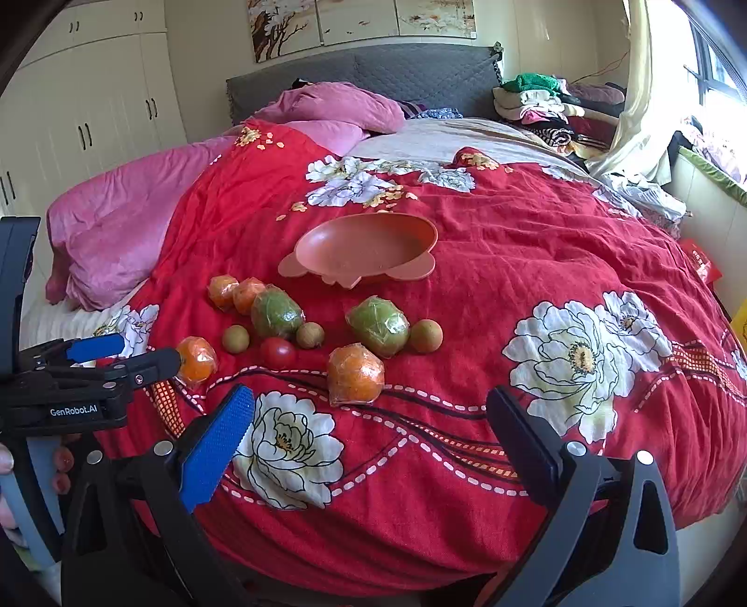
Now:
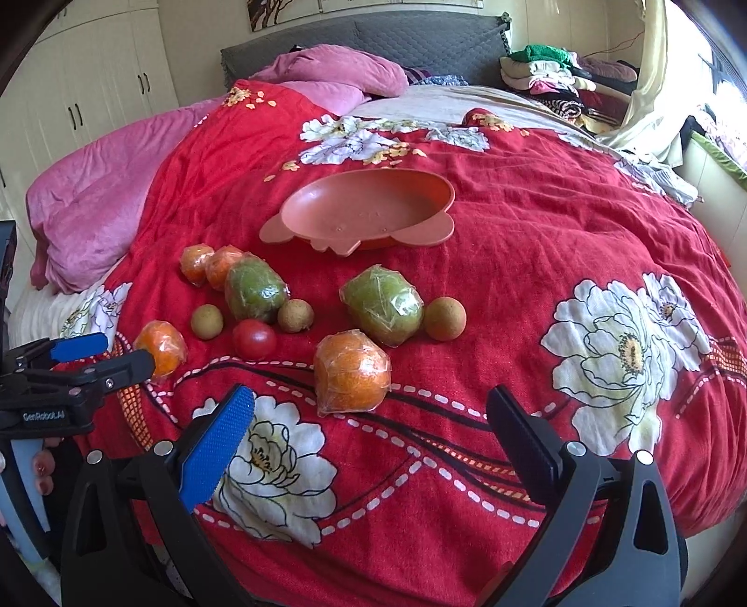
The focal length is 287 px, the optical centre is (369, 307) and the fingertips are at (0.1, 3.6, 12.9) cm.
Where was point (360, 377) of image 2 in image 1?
[362, 375]
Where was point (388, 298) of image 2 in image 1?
[382, 320]
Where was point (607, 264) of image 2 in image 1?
[566, 287]
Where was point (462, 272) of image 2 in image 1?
[442, 300]
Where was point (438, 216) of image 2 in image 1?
[423, 256]
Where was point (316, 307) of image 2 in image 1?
[326, 328]
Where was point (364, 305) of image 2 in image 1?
[364, 325]
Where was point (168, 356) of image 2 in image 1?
[204, 365]
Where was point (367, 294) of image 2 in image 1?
[366, 318]
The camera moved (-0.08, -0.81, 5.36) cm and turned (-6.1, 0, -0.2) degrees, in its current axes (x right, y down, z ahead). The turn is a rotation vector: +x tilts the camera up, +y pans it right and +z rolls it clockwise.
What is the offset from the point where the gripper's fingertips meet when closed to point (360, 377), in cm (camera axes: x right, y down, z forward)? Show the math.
Match in image 1: (362, 375)
Lens distortion: small
With the camera's turn undone = (362, 375) rotated by (6.1, 0, 0.2) degrees = (362, 343)
Parallax in y = 343 - 377 = -34 px
Pixels from centre = 343 - 307 = 36 px
Depth = (focal length * move down - pixels from centre * move ahead) / parallax = (287 * (-0.81) - 36 * 5.36) / (-34) = (-232.47 - 192.96) / (-34) = -425.43 / (-34) = 12.5 cm
Right of the camera = (x - centre x) * depth / focal length = (360 - 369) * 12.5 / 287 = -0.4 cm
Down from the camera = (y - centre y) * depth / focal length = (377 - 307) * 12.5 / 287 = 3.0 cm
From the fingertips = (right, down, depth) - fingertips = (-0.4, 3.0, 12.5) - (0.1, 3.6, 12.9) = (-0.5, -0.6, -0.4) cm
Would the fingertips close on that exact spot? yes
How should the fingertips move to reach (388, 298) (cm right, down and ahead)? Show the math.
Match in image 1: (382, 320)
Lens distortion: small
With the camera's turn undone = (382, 320) rotated by (6.1, 0, 0.2) degrees = (382, 289)
Parallax in y = 289 - 298 = -9 px, too small to triangulate
Estimated depth ~ 15.7 cm
Right of the camera = (x - centre x) * depth / focal length = (388 - 369) * 15.7 / 287 = 1.0 cm
Down from the camera = (y - centre y) * depth / focal length = (298 - 307) * 15.7 / 287 = -0.5 cm
From the fingertips = (right, down, depth) - fingertips = (1.0, -0.5, 15.7) - (0.1, 3.6, 12.9) = (0.9, -4.1, 2.8) cm
Would the fingertips close on that exact spot? no
